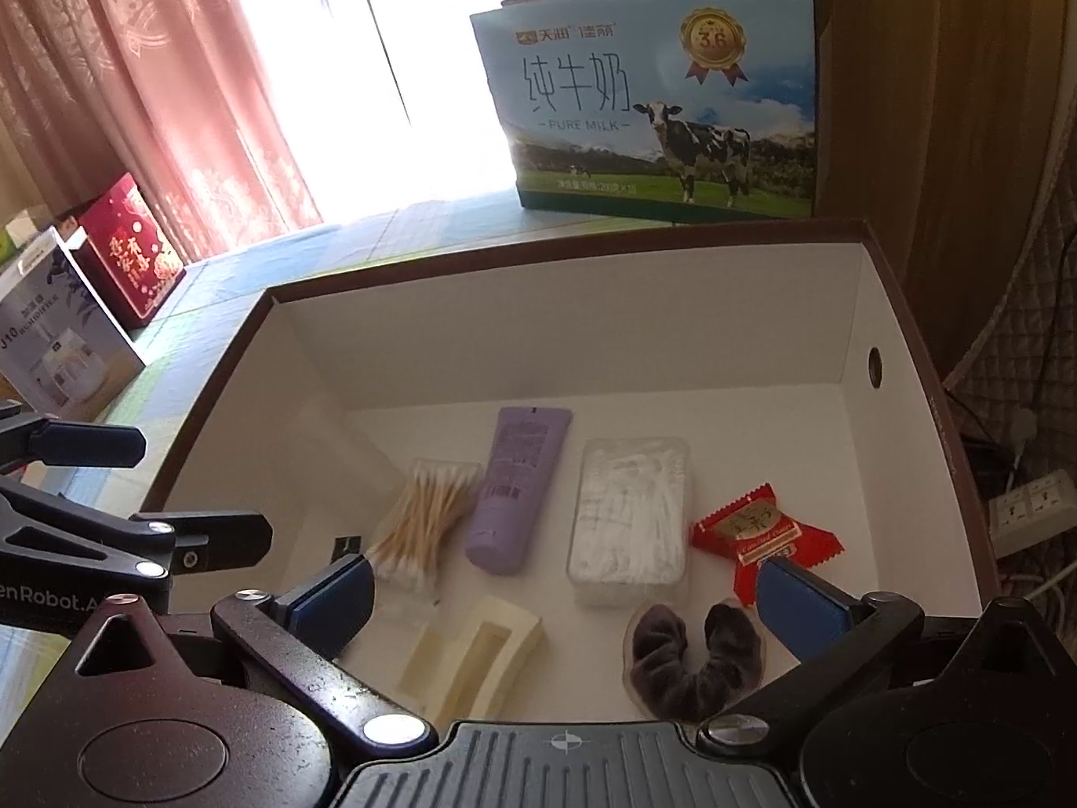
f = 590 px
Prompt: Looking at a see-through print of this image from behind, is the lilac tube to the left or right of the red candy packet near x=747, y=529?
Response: right

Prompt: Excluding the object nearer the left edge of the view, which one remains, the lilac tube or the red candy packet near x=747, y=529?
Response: the red candy packet

